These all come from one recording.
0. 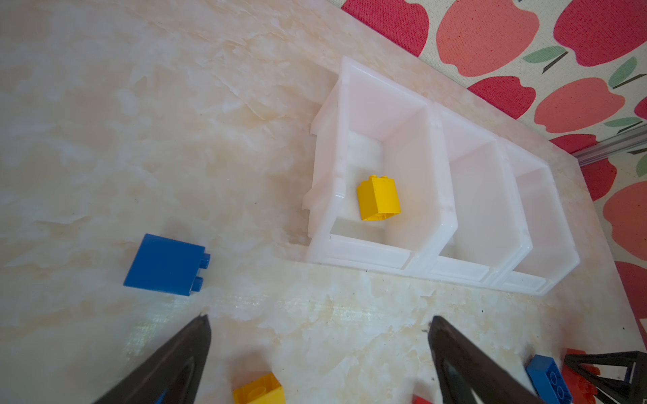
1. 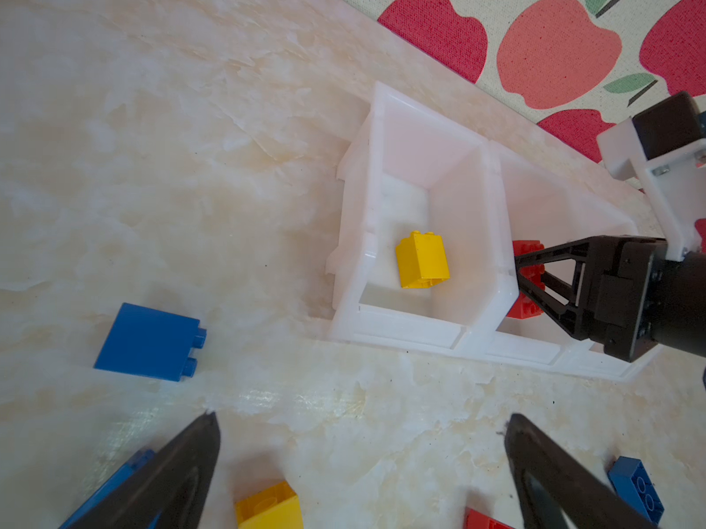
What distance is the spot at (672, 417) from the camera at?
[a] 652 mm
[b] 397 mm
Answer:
[b]
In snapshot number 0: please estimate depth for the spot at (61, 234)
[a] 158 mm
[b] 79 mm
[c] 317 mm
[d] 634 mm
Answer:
[a]
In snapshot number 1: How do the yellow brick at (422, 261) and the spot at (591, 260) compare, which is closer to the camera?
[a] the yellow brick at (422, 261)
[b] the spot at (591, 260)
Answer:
[b]
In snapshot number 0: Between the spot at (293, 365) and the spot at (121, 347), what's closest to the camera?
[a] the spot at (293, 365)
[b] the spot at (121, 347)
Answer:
[b]
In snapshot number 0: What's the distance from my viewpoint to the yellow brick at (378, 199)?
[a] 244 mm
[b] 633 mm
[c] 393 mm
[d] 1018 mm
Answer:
[a]
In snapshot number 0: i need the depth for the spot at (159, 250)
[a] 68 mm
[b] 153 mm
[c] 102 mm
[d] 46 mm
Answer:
[b]
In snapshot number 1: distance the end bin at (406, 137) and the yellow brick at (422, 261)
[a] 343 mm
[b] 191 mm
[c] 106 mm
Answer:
[c]
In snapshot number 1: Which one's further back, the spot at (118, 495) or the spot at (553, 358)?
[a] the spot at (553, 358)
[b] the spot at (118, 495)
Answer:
[a]
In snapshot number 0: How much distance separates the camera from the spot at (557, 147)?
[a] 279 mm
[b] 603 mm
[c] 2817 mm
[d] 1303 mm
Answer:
[b]
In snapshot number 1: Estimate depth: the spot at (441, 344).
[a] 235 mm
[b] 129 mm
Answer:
[a]
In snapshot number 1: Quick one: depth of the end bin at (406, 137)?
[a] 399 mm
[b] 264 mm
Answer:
[b]
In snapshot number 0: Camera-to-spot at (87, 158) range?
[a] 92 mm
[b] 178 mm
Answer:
[b]
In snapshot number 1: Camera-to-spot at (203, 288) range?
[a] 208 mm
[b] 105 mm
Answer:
[a]
